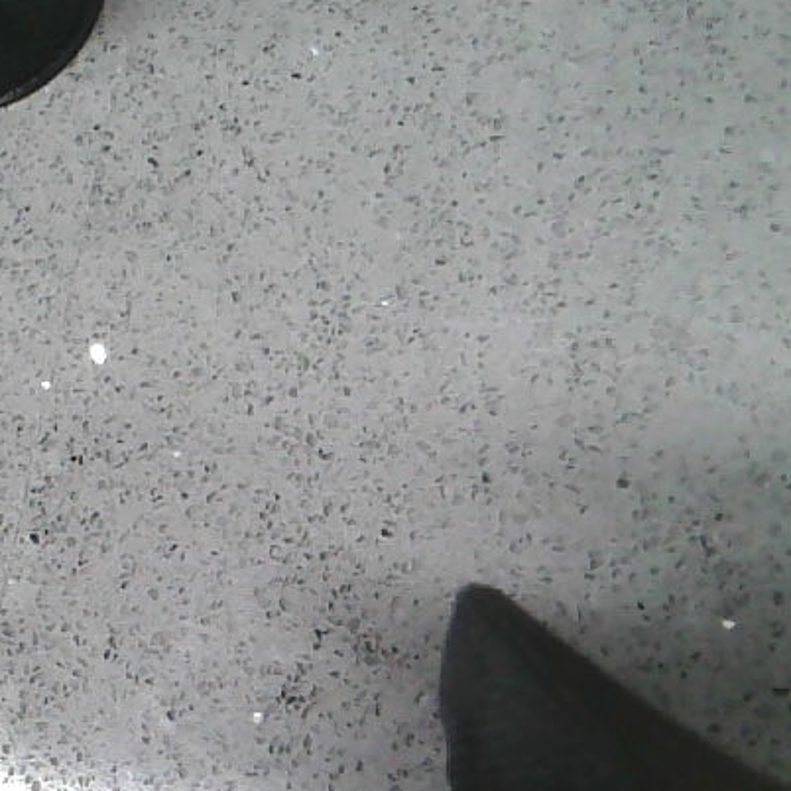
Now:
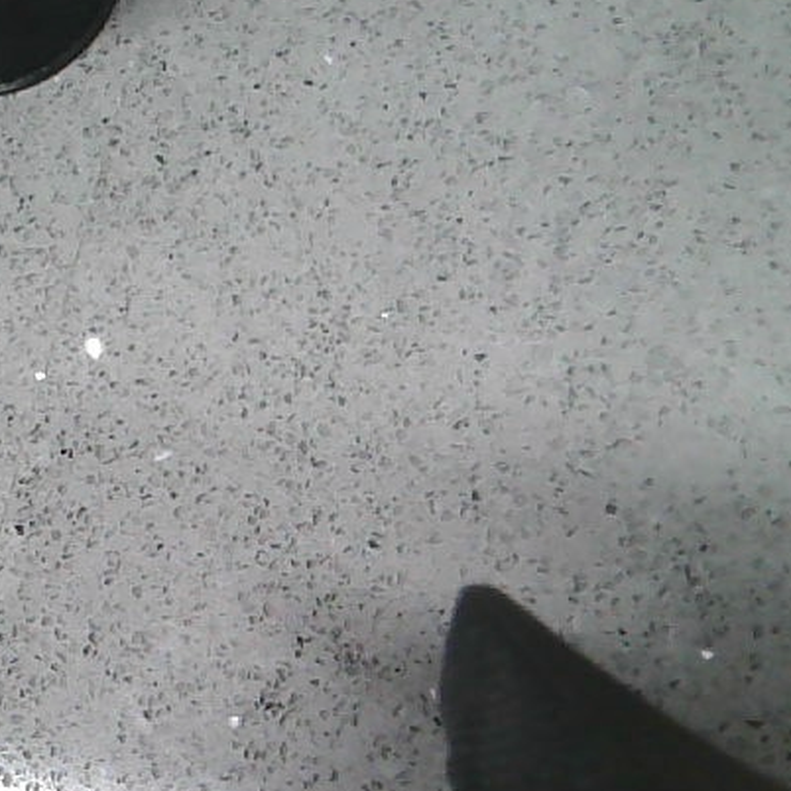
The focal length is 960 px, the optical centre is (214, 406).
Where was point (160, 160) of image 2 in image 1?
[153, 163]
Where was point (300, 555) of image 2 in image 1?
[313, 548]
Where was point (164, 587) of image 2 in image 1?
[180, 587]
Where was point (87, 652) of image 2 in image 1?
[108, 656]
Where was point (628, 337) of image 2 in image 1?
[631, 309]
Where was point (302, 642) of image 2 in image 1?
[320, 634]
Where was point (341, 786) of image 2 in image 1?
[367, 776]
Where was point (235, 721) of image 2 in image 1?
[257, 717]
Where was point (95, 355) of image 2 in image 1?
[99, 360]
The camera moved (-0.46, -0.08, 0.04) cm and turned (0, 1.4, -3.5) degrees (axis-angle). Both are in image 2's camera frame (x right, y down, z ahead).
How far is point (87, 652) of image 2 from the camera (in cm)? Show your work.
Match in image 1: (108, 656)
Lens distortion: small
Without the rotation = (108, 656) rotated by (0, -1.4, 3.5) degrees = (69, 649)
Shift in x = 69 - 87 = -18 px
Pixels from centre = 69 - 214 = -145 px
Depth = (focal length * move right - pixels from centre * move ahead) / shift = (960 * (-0.46) - (-145) * 0.04) / (-18) = (-441.6 - (-5.8)) / (-18) = -435.8 / (-18) = 24.2 cm
